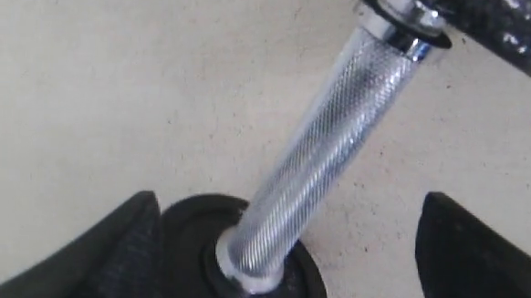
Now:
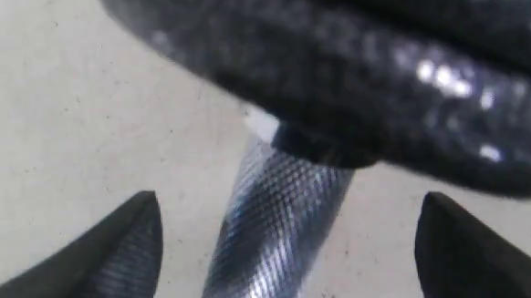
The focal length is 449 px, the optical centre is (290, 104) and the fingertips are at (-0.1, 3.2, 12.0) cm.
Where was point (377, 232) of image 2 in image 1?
[408, 141]
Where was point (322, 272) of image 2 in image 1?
[359, 166]
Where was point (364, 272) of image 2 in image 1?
[391, 170]
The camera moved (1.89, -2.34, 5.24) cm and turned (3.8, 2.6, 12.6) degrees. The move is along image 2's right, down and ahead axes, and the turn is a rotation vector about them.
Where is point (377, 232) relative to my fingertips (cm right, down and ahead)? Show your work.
Same point in image 1: (408, 141)
Lens distortion: small
With the camera's turn undone = (408, 141) rotated by (-3.8, -2.6, -12.6) degrees = (396, 146)
Shift in y = 146 - 232 = -86 px
Pixels from centre = 146 - 104 = 42 px
Depth = (focal length × move down - pixels from centre × move ahead) / shift = (449 × (-2.34) - 42 × 5.24) / (-86) = (-1050.66 - 220.08) / (-86) = -1270.74 / (-86) = 14.8 cm
Right of the camera = (x - centre x) × depth / focal length = (377 - 290) × 14.8 / 449 = 2.9 cm
Down from the camera = (y - centre y) × depth / focal length = (232 - 104) × 14.8 / 449 = 4.2 cm
From the fingertips = (right, down, depth) - fingertips = (2.9, 4.2, 14.8) - (-0.1, 3.2, 12.0) = (3.0, 1.0, 2.8) cm
Would the fingertips close on that exact spot? no
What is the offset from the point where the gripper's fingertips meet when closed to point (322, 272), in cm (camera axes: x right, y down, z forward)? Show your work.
Same point in image 1: (359, 166)
Lens distortion: small
With the camera's turn undone = (359, 166) rotated by (-3.8, -2.6, -12.6) degrees = (354, 181)
Shift in y = 181 - 272 = -91 px
Pixels from centre = 181 - 104 = 77 px
Depth = (focal length × move down - pixels from centre × move ahead) / shift = (449 × (-2.34) - 77 × 5.24) / (-91) = (-1050.66 - 403.48) / (-91) = -1454.14 / (-91) = 16.0 cm
Right of the camera = (x - centre x) × depth / focal length = (322 - 290) × 16.0 / 449 = 1.1 cm
Down from the camera = (y - centre y) × depth / focal length = (272 - 104) × 16.0 / 449 = 6.0 cm
From the fingertips = (right, down, depth) - fingertips = (1.1, 6.0, 16.0) - (-0.1, 3.2, 12.0) = (1.2, 2.8, 4.0) cm
Would the fingertips close on that exact spot? no
